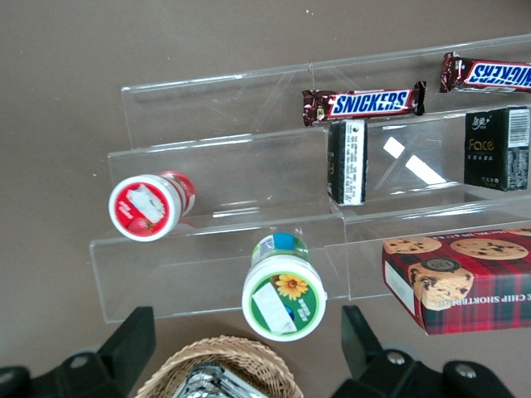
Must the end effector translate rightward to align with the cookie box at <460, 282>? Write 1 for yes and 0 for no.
1
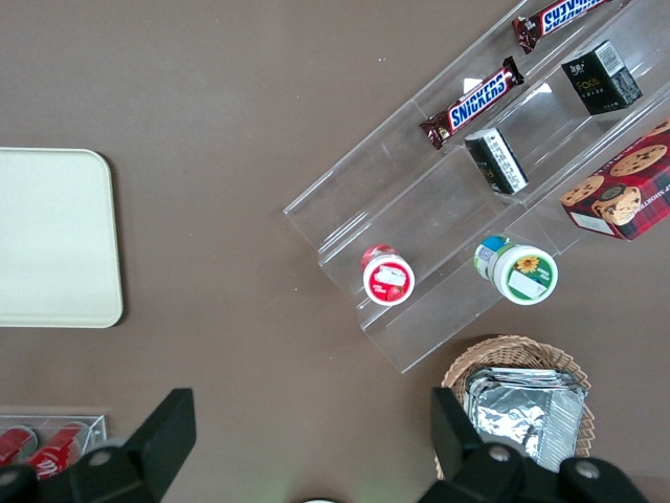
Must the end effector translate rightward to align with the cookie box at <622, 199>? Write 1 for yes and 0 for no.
1
